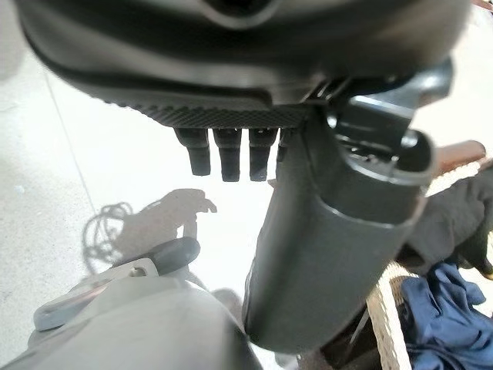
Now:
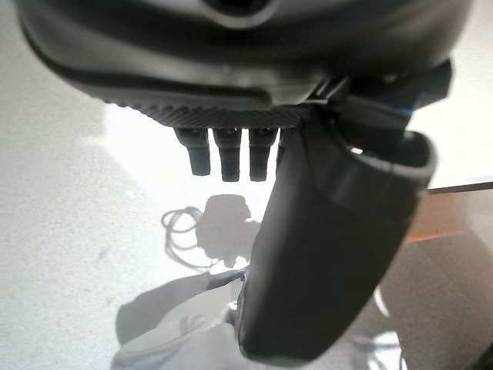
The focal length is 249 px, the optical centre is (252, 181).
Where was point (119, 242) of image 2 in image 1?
[11, 238]
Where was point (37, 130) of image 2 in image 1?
out of view
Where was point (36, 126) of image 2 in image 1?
out of view
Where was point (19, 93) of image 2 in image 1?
out of view
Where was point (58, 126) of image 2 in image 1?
out of view
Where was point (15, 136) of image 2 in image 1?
out of view
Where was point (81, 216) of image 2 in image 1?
out of view
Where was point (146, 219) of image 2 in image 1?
[41, 212]
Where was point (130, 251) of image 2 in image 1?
[25, 246]
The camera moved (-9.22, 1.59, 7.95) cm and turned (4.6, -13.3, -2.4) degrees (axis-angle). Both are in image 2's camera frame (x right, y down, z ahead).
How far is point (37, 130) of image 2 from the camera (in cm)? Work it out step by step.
Match in image 1: out of view, so can't triangulate
Depth ≈ 56.9 cm
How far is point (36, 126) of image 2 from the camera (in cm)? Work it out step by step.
Match in image 1: out of view, so can't triangulate
Depth ≈ 57.2 cm
